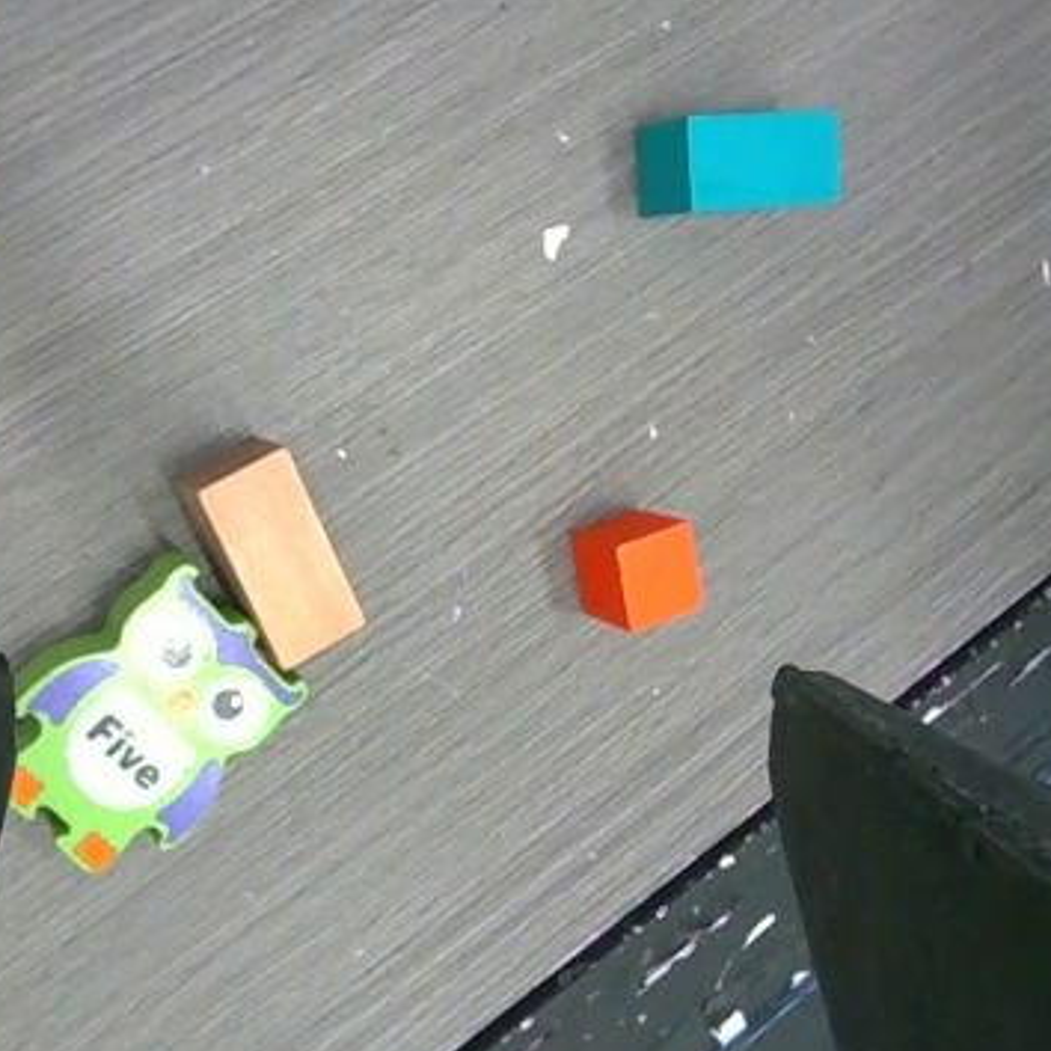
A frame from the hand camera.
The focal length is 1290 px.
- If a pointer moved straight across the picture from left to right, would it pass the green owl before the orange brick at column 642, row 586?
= yes
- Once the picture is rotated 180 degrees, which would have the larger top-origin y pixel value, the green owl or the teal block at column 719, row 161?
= the teal block
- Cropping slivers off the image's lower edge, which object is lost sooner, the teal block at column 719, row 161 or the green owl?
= the green owl
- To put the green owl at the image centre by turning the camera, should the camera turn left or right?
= left
